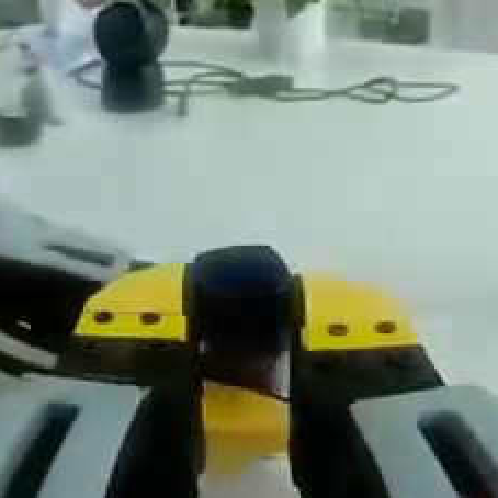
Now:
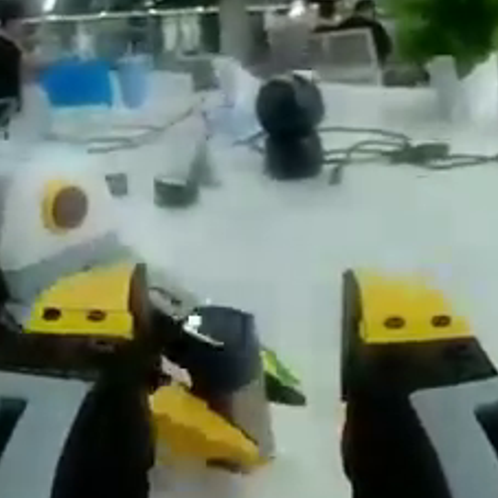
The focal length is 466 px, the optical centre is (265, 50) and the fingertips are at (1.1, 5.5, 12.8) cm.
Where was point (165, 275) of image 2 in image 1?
[50, 224]
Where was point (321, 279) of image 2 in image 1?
[190, 211]
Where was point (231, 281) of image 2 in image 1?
[111, 221]
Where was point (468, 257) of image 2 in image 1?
[337, 183]
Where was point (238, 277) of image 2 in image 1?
[110, 215]
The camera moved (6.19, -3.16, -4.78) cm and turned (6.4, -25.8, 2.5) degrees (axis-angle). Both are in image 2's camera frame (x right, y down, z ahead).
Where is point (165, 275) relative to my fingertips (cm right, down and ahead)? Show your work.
Match in image 1: (50, 224)
Lens distortion: too large to triangulate
Depth by eye: about 33.8 cm
Right of the camera: about -8.0 cm
Down from the camera: about 18.2 cm
Offset = (right, down, depth) - fingertips = (-8.0, 18.2, 33.8) - (1.1, 5.5, 12.8) = (-9.1, 12.7, 21.0) cm
Is that point where the fingertips would close? no
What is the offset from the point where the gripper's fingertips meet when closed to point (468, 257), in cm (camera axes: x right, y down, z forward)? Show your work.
Match in image 1: (337, 183)
Lens distortion: too large to triangulate
Depth by eye: about 31.7 cm
Right of the camera: about 16.1 cm
Down from the camera: about 16.5 cm
Offset = (right, down, depth) - fingertips = (16.1, 16.5, 31.7) - (1.1, 5.5, 12.8) = (15.0, 11.0, 18.9) cm
Is that point where the fingertips would close? no
